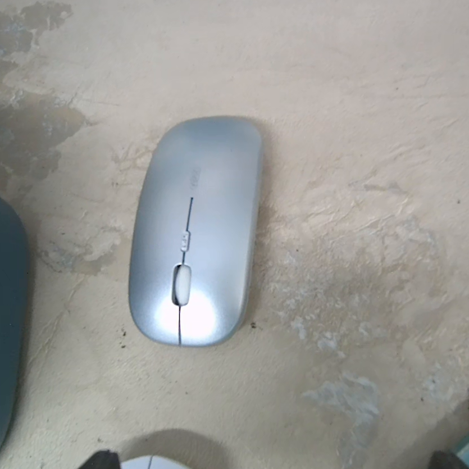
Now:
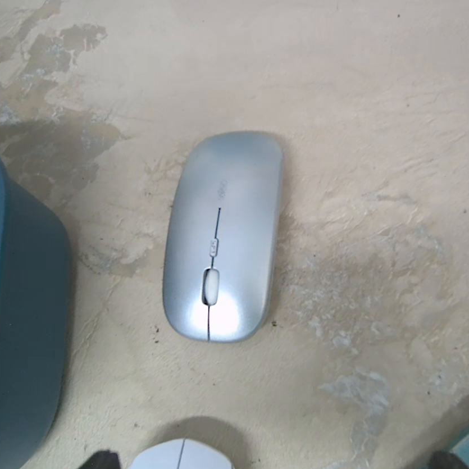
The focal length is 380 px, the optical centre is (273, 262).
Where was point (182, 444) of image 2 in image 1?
[149, 462]
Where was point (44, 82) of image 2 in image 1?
[2, 64]
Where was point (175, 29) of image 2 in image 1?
[147, 7]
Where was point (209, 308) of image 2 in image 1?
[180, 308]
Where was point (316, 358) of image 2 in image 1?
[299, 362]
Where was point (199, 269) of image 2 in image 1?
[169, 265]
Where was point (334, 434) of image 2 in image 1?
[319, 446]
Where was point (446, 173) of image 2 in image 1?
[438, 161]
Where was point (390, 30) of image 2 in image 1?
[377, 9]
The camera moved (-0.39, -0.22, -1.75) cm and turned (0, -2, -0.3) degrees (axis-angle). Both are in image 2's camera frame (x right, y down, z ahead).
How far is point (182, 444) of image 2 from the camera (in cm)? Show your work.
Match in image 1: (149, 462)
Lens distortion: small, but non-square pixels can throw off triangulation
Depth by eye ≈ 17.3 cm
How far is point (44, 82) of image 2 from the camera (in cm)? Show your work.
Match in image 1: (2, 64)
Lens distortion: small, but non-square pixels can throw off triangulation
Depth by eye ≈ 27.0 cm
